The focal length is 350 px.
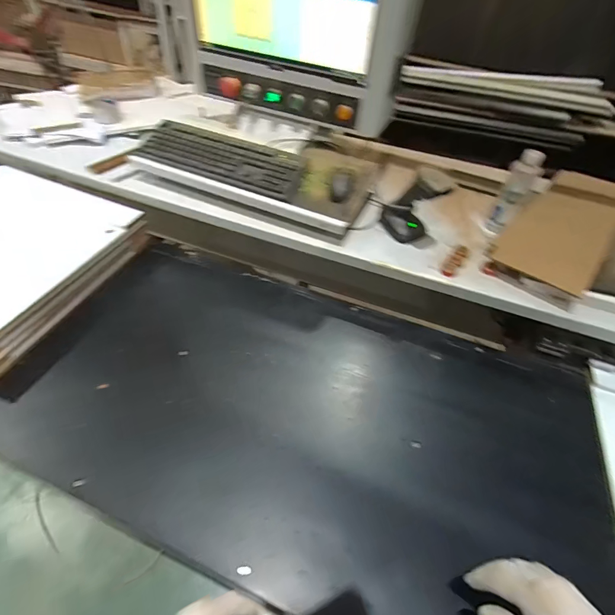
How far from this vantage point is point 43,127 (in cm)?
107.5

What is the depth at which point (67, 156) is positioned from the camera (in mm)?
1029

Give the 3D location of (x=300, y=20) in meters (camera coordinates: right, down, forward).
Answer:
(-0.015, -0.639, 0.773)

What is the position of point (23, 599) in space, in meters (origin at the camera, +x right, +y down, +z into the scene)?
(-0.984, 1.011, 1.204)

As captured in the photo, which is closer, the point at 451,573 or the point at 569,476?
the point at 451,573

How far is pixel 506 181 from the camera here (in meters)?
0.850

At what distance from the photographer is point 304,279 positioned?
50.48 inches

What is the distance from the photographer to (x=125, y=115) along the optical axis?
1.142 metres

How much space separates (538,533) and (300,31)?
1.082 metres

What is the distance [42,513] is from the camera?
133.5 centimetres

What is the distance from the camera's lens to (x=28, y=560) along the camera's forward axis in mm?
1263

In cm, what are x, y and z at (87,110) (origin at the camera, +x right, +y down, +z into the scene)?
(-73.0, -65.5, 115.5)

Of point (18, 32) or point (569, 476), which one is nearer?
point (569, 476)

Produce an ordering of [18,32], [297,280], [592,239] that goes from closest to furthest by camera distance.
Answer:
[592,239] < [297,280] < [18,32]

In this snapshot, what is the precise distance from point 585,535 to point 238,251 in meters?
1.191

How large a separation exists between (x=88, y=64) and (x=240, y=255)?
1.501m

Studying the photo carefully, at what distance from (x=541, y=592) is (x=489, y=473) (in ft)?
0.802

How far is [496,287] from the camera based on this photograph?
0.752m

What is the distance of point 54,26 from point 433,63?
2096 millimetres

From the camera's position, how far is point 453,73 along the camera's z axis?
2.120 metres

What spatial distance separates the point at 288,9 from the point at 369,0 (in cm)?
18.8

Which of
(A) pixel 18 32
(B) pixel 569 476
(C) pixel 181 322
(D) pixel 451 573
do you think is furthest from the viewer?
(A) pixel 18 32
